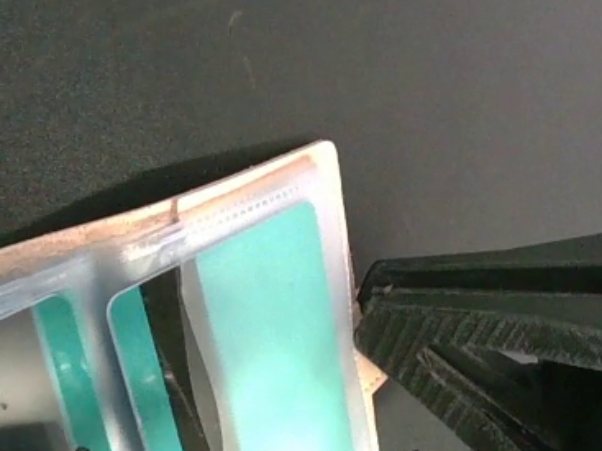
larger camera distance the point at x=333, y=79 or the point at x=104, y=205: point at x=333, y=79
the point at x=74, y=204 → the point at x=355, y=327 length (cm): 8.0
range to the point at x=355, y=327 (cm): 15.7
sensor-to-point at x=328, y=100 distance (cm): 15.9
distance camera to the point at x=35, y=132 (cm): 9.5
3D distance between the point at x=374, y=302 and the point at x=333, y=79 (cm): 5.5
